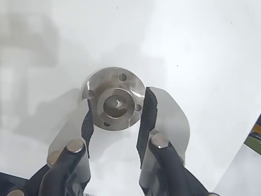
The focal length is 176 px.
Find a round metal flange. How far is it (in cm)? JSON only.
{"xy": [113, 88], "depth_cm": 13.7}
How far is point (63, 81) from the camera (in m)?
0.153
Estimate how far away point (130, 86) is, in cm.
14.8
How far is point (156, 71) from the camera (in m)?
0.154
